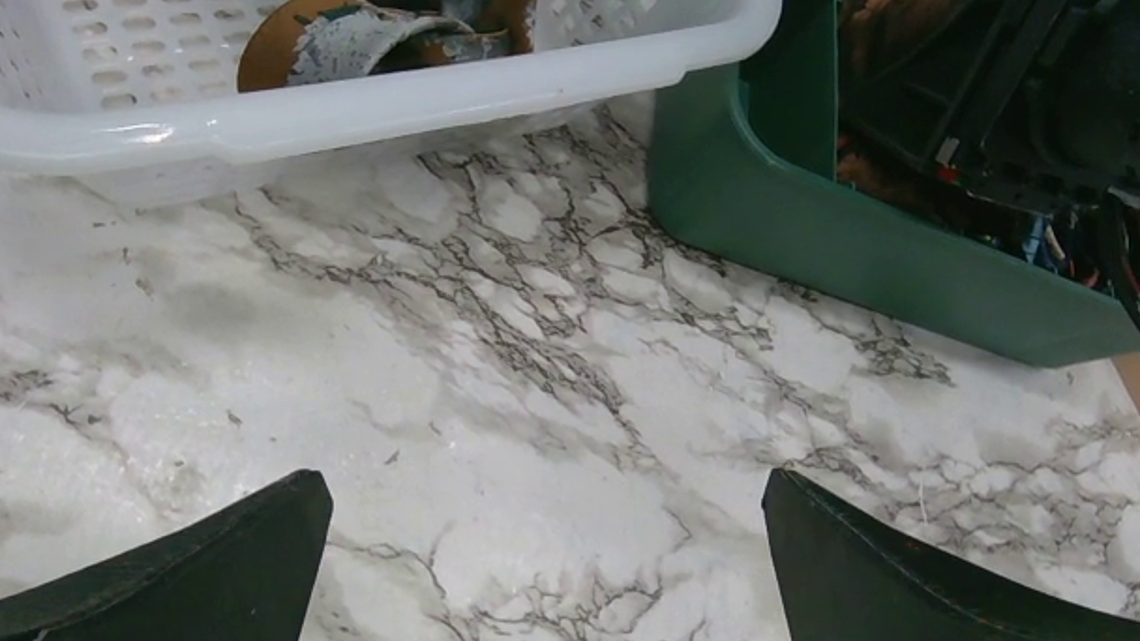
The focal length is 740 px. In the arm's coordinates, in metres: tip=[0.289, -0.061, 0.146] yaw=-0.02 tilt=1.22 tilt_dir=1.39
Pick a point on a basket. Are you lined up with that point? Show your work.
Basket: pixel (109, 38)
Spot straight below the gripper: (412, 549)
Error right in the image ≈ -0.123 m
Error up in the image ≈ 0.173 m
Image right, in the arm's axes = (cos(yaw), sin(yaw)) = (cos(-0.02), sin(-0.02)) = (1.000, -0.020)
Image up, in the arm's axes = (-sin(yaw), cos(yaw)) = (0.020, 1.000)
Move = error right × image right + error up × image up = -0.123 × (1.000, -0.020) + 0.173 × (0.020, 1.000) = (-0.120, 0.175) m
New position = tip + move = (0.289, -0.061) + (-0.120, 0.175) = (0.169, 0.114) m
Length of the move = √((-0.120)² + 0.175²) = 0.212 m
Lined up (within 0.02 m)? 0.212 ≥ 0.02, so no
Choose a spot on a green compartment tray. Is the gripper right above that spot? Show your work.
Green compartment tray: pixel (747, 190)
Spot straight below the gripper: (412, 549)
Error right in the image ≈ 0.107 m
Error up in the image ≈ 0.136 m
Image right, in the arm's axes = (cos(yaw), sin(yaw)) = (cos(-0.02), sin(-0.02)) = (1.000, -0.020)
Image up, in the arm's axes = (-sin(yaw), cos(yaw)) = (0.020, 1.000)
Move = error right × image right + error up × image up = 0.107 × (1.000, -0.020) + 0.136 × (0.020, 1.000) = (0.110, 0.134) m
New position = tip + move = (0.289, -0.061) + (0.110, 0.134) = (0.399, 0.073) m
Length of the move = √(0.110² + 0.134²) = 0.173 m
Lined up (within 0.02 m)? 0.173 ≥ 0.02, so no
